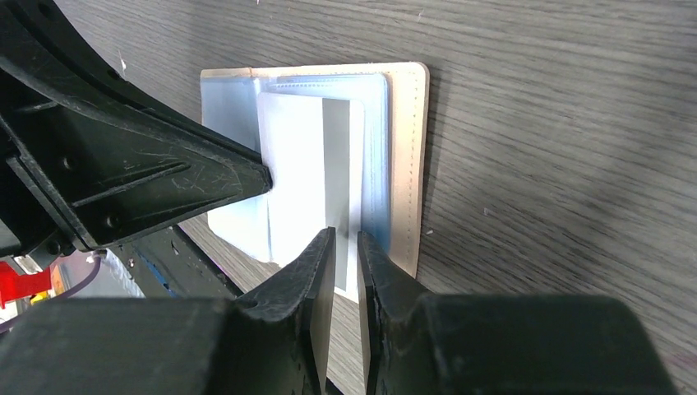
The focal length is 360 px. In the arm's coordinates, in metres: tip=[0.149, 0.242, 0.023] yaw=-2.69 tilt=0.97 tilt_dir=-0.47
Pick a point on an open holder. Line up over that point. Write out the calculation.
Open holder: pixel (406, 164)
Spot straight below the gripper: (350, 236)
Offset right in the picture ≈ 0.026 m
Offset up in the picture ≈ 0.032 m
Picture right, in the arm's axes = (cos(yaw), sin(yaw)) = (cos(-2.69), sin(-2.69)) = (-0.900, -0.436)
Picture up, in the arm's axes = (-sin(yaw), cos(yaw)) = (0.436, -0.900)
Move = offset right × picture right + offset up × picture up = 0.026 × (-0.900, -0.436) + 0.032 × (0.436, -0.900) = (-0.009, -0.040) m
Goal = tip + move = (0.149, 0.242) + (-0.009, -0.040) = (0.140, 0.202) m
Length of the move = √((-0.009)² + (-0.040)²) = 0.041 m
Lined up to begin with (within 0.02 m)? 0.041 ≥ 0.02, so no
